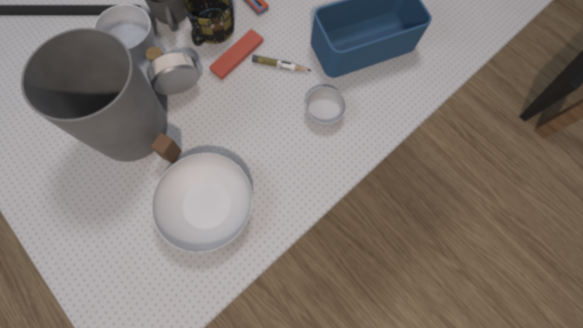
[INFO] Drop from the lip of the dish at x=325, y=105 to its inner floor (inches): 1.0
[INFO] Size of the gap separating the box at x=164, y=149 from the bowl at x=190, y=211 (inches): 0.6
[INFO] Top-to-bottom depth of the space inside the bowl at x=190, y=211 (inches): 1.4
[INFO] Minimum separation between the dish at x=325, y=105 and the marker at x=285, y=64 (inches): 1.9
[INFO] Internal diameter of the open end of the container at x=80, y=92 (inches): 5.2
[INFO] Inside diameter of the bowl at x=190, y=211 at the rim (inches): 6.0
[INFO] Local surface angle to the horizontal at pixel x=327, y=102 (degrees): 1
